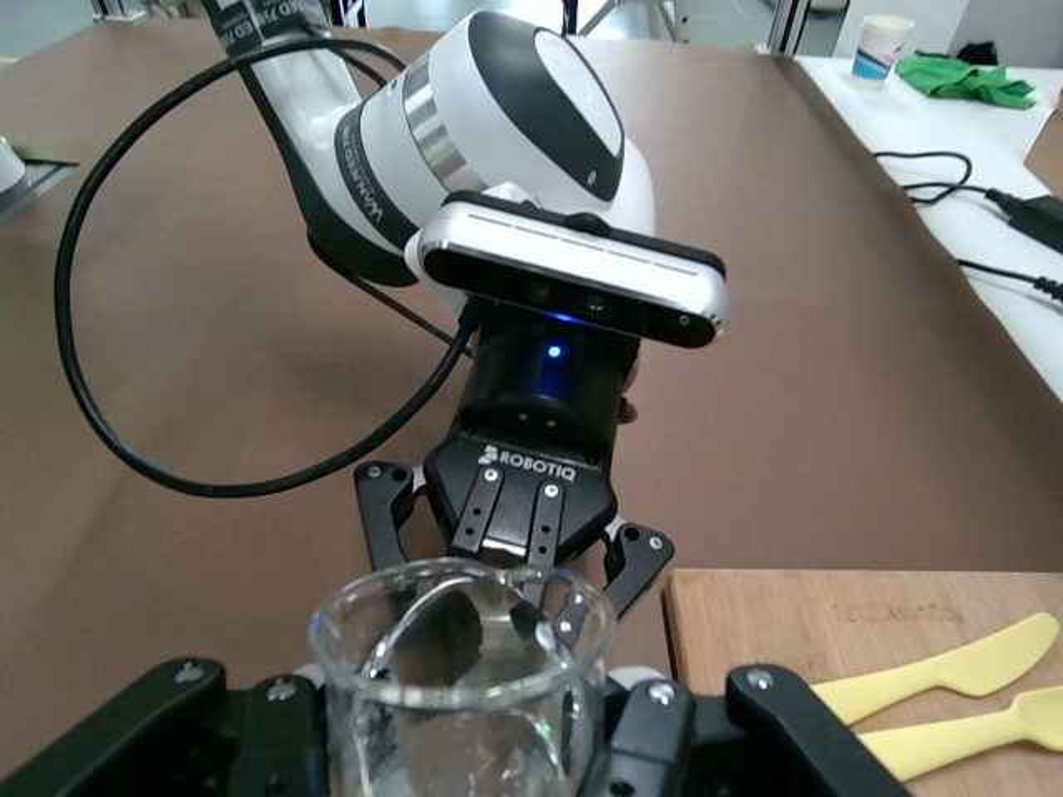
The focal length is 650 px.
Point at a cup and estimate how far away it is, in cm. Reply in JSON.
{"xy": [462, 726], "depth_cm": 10.4}
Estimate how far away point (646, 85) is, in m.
0.950
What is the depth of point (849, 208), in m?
0.699
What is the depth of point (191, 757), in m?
0.094
